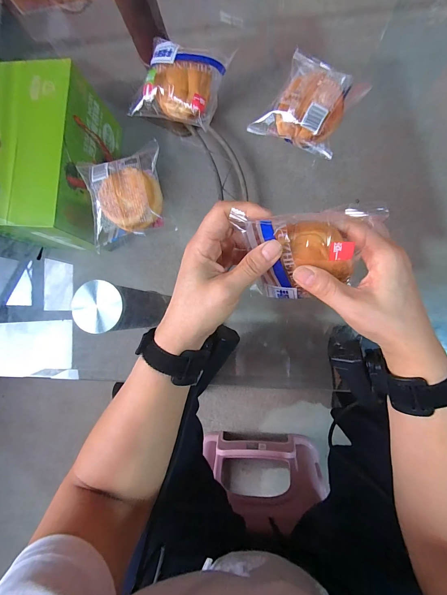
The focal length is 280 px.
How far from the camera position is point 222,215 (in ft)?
0.74

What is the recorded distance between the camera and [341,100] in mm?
321

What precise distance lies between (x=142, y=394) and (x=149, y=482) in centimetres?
10.0

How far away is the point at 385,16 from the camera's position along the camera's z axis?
820 millimetres

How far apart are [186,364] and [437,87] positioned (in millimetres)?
1029

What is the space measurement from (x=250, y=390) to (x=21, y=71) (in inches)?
38.78

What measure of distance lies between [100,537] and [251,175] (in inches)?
33.24

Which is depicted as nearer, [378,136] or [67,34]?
[378,136]

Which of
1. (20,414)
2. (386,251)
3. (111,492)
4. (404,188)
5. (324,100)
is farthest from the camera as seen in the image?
(20,414)

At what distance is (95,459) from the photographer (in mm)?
266

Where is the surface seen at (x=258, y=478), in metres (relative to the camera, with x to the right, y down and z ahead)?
(0.096, 0.503, 0.768)

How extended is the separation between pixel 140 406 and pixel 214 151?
2.510 ft

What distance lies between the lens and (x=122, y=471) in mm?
260

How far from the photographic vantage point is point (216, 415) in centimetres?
80.8

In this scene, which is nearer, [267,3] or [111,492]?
[111,492]

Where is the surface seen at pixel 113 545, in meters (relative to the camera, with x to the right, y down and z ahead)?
(-0.097, 0.220, 0.245)

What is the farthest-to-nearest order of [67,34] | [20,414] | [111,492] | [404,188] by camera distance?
[67,34] > [20,414] > [404,188] > [111,492]

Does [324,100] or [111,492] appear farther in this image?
[324,100]

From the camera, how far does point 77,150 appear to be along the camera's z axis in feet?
2.29

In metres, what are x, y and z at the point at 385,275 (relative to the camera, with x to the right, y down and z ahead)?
(0.128, -0.017, 0.218)

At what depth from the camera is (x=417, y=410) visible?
0.23 m

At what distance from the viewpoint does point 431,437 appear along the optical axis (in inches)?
9.15

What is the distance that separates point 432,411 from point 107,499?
29.8 centimetres
